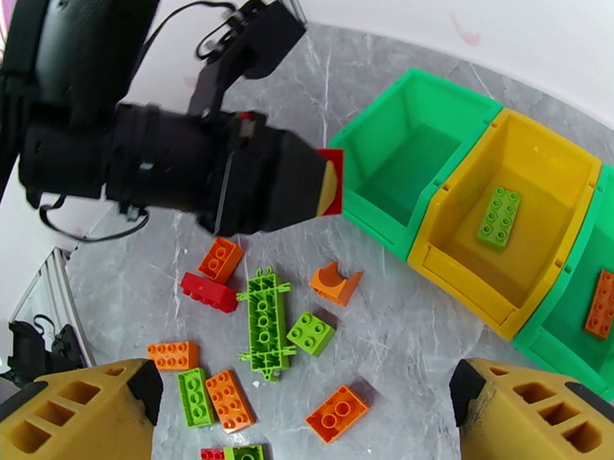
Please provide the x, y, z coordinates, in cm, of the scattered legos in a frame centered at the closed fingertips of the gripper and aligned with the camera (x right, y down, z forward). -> (-3.8, 5.8, 23.5)
